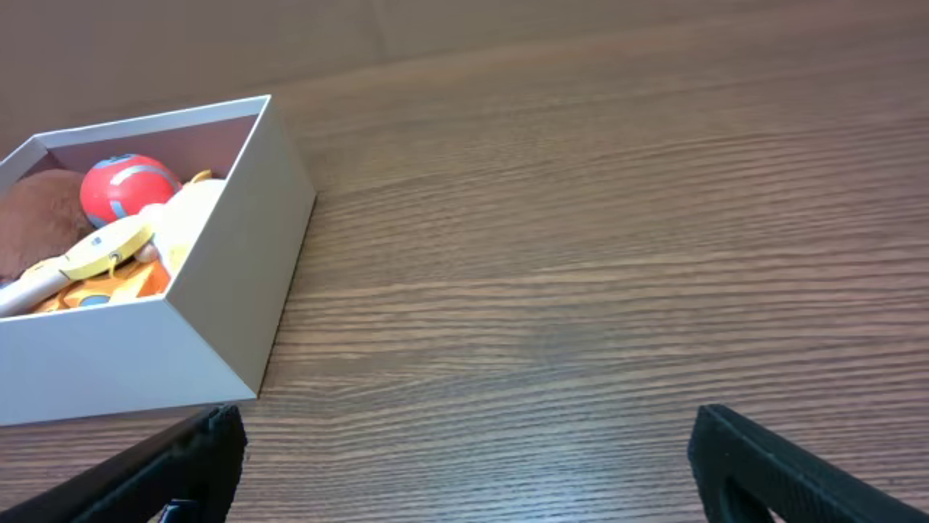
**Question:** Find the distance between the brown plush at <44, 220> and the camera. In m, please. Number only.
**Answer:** 0.294

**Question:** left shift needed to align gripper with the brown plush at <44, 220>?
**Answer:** Yep.

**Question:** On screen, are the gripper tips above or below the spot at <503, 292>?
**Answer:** Below.

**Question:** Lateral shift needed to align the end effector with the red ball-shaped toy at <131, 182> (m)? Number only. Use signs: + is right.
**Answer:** -0.217

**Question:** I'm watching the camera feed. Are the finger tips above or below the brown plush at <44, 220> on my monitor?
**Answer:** Below.

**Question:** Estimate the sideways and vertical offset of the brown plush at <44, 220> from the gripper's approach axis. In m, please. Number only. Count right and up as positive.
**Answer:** (-0.264, -0.028)

